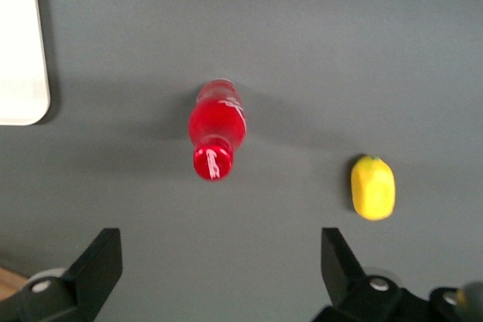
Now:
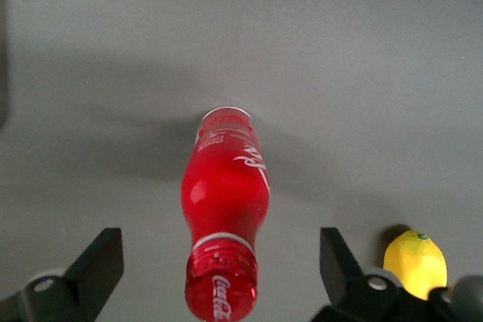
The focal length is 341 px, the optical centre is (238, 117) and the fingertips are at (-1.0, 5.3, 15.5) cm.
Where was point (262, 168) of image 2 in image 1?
[239, 108]
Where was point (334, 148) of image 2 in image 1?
[300, 100]
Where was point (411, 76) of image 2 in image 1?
[349, 39]
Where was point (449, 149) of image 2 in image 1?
[388, 91]
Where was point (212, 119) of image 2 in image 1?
[206, 87]
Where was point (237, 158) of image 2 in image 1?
[221, 101]
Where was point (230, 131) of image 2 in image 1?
[218, 90]
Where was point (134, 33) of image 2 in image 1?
[144, 34]
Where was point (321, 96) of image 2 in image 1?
[284, 62]
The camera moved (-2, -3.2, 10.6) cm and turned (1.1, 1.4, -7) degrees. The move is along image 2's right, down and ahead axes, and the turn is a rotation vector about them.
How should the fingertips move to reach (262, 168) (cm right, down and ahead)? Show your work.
In image 1: (239, 108)
Lens distortion: small
Corrected for the turn = (239, 108) rotated by (-1.1, -1.4, 7) degrees = (231, 114)
Shift in y = 114 - 168 = -54 px
Pixels from centre = 114 - 117 = -3 px
Depth = (focal length · move down - pixels from centre · move ahead) / shift = (341 · (-3.2) - (-3) · 10.6) / (-54) = (-1091.2 - (-31.8)) / (-54) = -1059.4 / (-54) = 19.6 cm
Right of the camera = (x - centre x) · depth / focal length = (262 - 238) · 19.6 / 341 = 1.4 cm
Down from the camera = (y - centre y) · depth / focal length = (168 - 117) · 19.6 / 341 = 2.9 cm
Offset = (right, down, depth) - fingertips = (1.4, 2.9, 19.6) - (-1.0, 5.3, 15.5) = (2.4, -2.4, 4.1) cm
Would closing now pinch that exact spot? no
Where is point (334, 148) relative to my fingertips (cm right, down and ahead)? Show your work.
In image 1: (300, 100)
Lens distortion: small
Corrected for the turn = (300, 100) rotated by (-1.1, -1.4, 7) degrees = (293, 114)
Shift in x = 293 - 334 = -41 px
Pixels from centre = 293 - 238 = 55 px
Depth = (focal length · move right - pixels from centre · move ahead) / shift = (341 · (-2) - 55 · 10.6) / (-41) = (-682 - 583) / (-41) = -1265 / (-41) = 30.9 cm
Right of the camera = (x - centre x) · depth / focal length = (334 - 238) · 30.9 / 341 = 8.7 cm
Down from the camera = (y - centre y) · depth / focal length = (148 - 117) · 30.9 / 341 = 2.8 cm
Offset = (right, down, depth) - fingertips = (8.7, 2.8, 30.9) - (-1.0, 5.3, 15.5) = (9.7, -2.5, 15.4) cm
Would closing now pinch that exact spot? no
